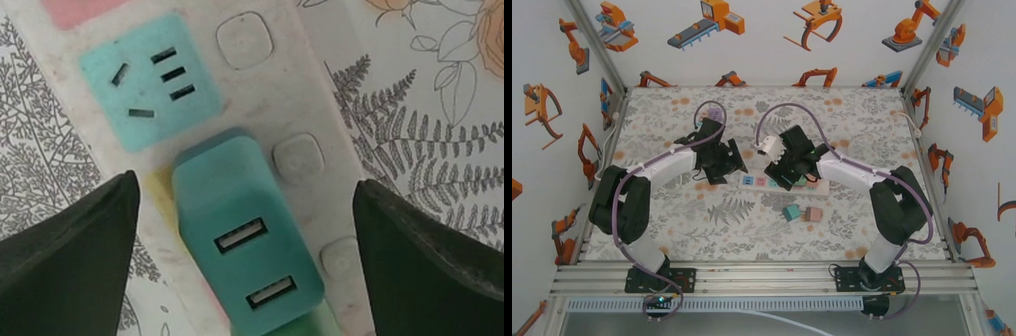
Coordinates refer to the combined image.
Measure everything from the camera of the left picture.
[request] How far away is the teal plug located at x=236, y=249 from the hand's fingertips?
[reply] 29 mm.
